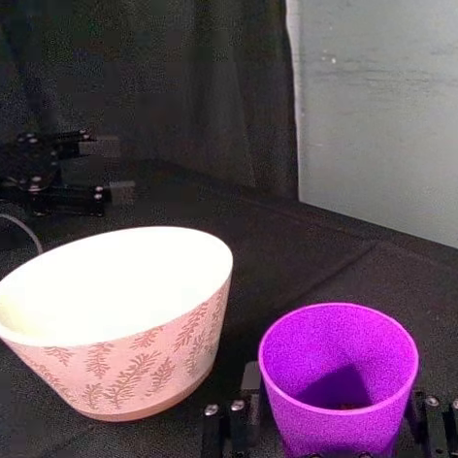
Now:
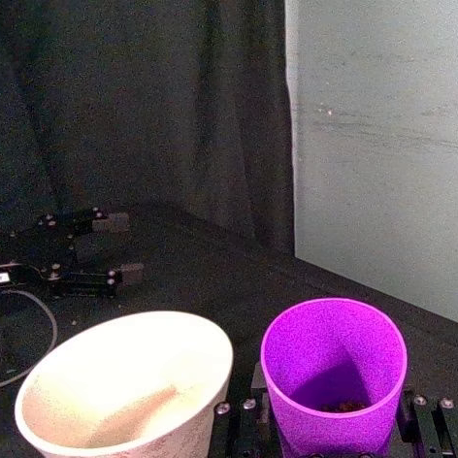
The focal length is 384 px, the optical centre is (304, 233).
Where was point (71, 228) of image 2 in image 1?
[55, 147]
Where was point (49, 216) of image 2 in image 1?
[29, 134]
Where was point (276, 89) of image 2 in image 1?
[276, 36]
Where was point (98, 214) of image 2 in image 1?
[85, 136]
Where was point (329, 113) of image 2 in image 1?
[333, 60]
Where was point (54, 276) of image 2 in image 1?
[34, 187]
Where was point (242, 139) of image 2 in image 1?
[241, 92]
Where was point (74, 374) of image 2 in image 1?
[57, 287]
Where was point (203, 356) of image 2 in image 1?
[200, 273]
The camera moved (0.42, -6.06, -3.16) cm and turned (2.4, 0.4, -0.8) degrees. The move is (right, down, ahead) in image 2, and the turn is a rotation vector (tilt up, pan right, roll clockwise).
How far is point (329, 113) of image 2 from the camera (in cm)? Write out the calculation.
In image 1: (333, 60)
Lens distortion: small
Corrected for the turn = (333, 60) rotated by (-2.4, -0.4, 0.8) degrees = (332, 79)
Shift in y = 79 - 113 = -34 px
Pixels from centre = 79 - 233 = -154 px
Depth = (focal length * move down - pixels from centre * move ahead) / shift = (384 * (-6.06) - (-154) * (-3.16)) / (-34) = (-2327.04 - 486.64) / (-34) = -2813.68 / (-34) = 82.8 cm
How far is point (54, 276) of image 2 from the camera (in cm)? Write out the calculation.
In image 1: (34, 187)
Lens distortion: small
Corrected for the turn = (34, 187) rotated by (-2.4, -0.4, 0.8) degrees = (32, 199)
Shift in y = 199 - 276 = -77 px
Pixels from centre = 199 - 233 = -34 px
Depth = (focal length * move down - pixels from centre * move ahead) / shift = (384 * (-6.06) - (-34) * (-3.16)) / (-77) = (-2327.04 - 107.44) / (-77) = -2434.48 / (-77) = 31.6 cm
